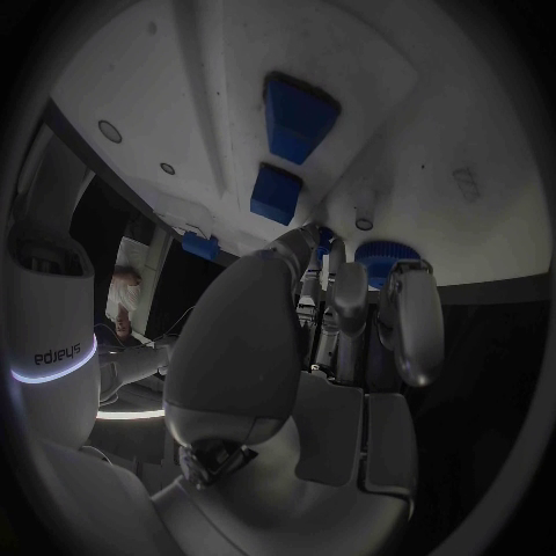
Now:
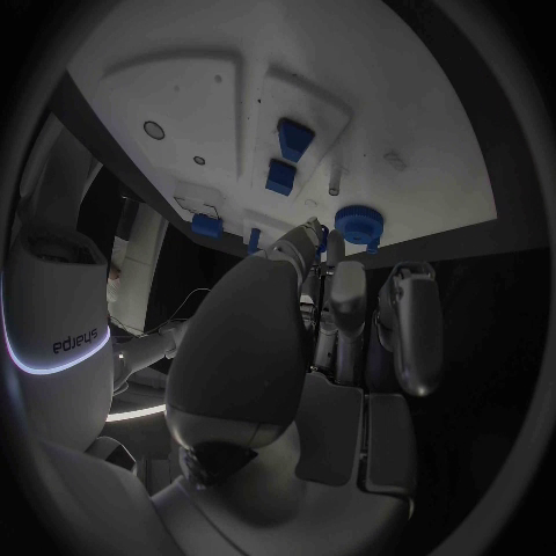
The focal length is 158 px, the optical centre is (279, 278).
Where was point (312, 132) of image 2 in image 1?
[335, 104]
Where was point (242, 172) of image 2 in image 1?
[227, 184]
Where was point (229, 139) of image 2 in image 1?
[195, 133]
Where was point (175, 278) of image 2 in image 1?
[178, 286]
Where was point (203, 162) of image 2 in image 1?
[172, 171]
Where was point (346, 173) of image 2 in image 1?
[386, 193]
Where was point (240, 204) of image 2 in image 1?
[232, 224]
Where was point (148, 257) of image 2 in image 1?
[153, 262]
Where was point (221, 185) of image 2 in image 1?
[205, 201]
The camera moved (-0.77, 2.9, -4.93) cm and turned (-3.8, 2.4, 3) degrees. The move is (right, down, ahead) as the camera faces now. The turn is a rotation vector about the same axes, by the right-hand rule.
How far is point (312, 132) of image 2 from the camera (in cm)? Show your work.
Same point in image 1: (335, 104)
Lens distortion: too large to triangulate
Estimated depth ≈ 8.2 cm
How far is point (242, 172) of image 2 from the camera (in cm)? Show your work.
Same point in image 1: (227, 184)
Lens distortion: too large to triangulate
Estimated depth ≈ 15.0 cm
